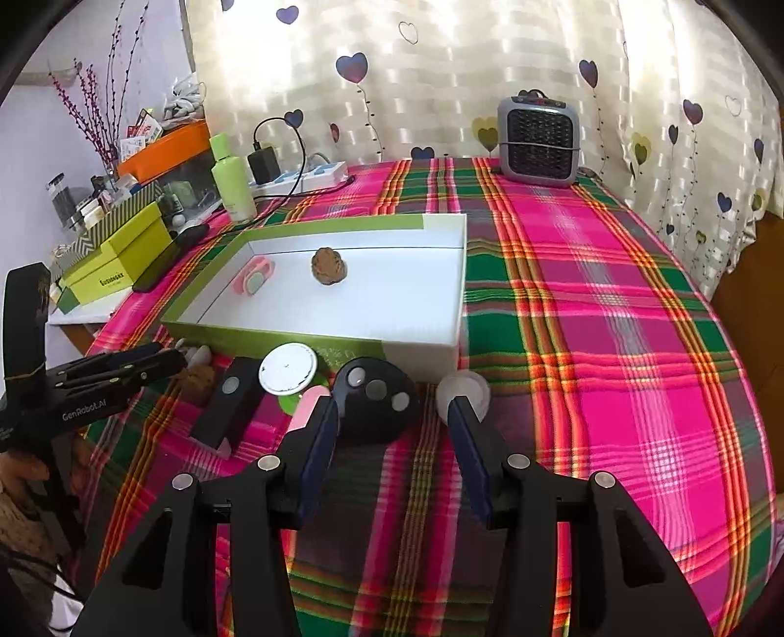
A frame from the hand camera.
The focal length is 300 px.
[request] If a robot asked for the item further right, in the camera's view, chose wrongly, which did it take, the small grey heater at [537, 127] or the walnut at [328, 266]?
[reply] The walnut
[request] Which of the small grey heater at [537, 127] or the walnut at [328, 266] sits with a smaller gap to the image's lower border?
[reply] The walnut
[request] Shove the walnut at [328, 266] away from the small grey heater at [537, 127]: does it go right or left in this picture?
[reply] Left
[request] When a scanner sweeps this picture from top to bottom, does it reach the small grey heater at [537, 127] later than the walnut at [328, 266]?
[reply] No
